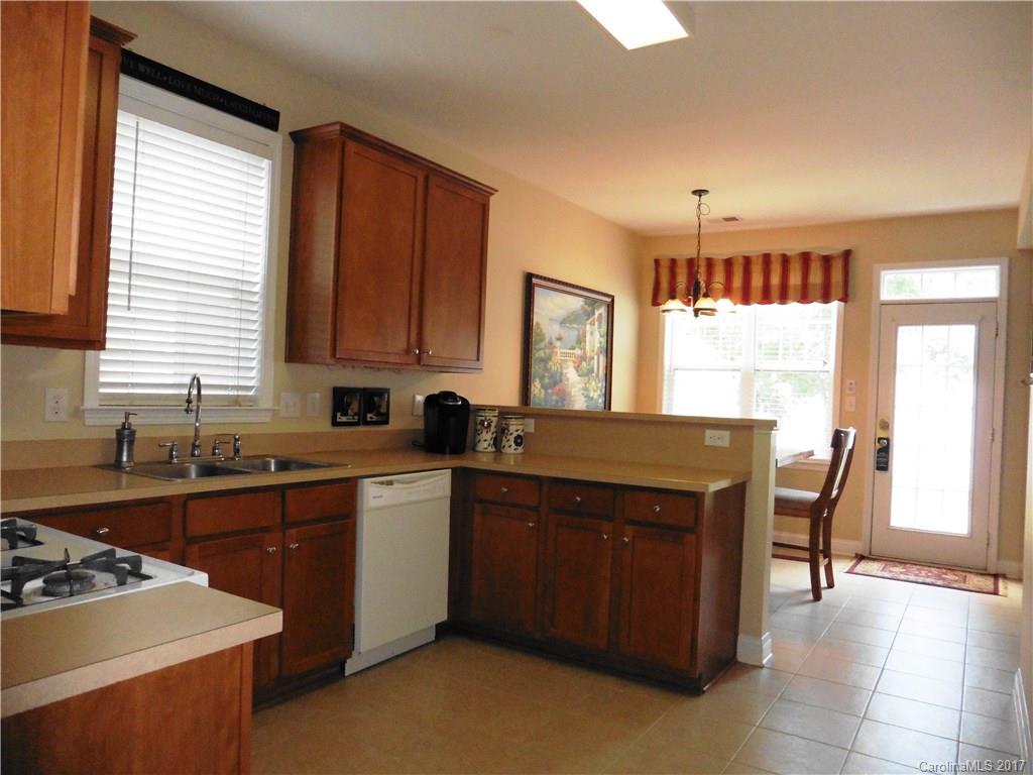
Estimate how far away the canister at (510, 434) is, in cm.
403.2
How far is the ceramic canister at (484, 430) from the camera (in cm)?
403.7
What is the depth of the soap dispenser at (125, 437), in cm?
269.2
